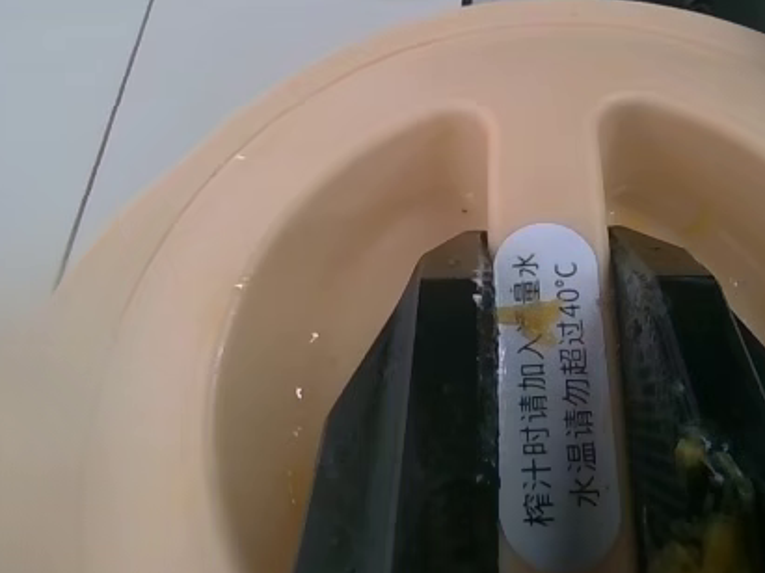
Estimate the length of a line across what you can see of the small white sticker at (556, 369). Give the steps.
Physical span ≈ 3.9 cm
Edges: (554, 225), (560, 571)
Span in the image = √((560 − 554)² + (571 − 225)²) = 346 px
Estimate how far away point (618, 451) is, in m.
0.075
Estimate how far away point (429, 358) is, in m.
0.069
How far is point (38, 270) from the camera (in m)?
0.278
